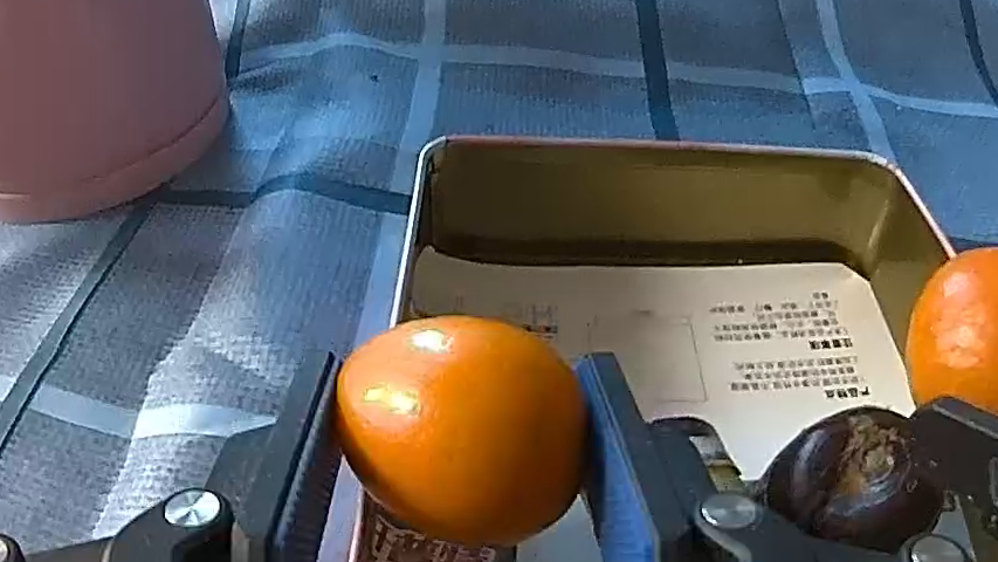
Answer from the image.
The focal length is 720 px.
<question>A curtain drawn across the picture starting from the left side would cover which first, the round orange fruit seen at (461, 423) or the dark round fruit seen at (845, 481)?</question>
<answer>the round orange fruit</answer>
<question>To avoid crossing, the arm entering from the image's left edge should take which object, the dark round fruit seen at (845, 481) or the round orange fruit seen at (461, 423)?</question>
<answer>the round orange fruit</answer>
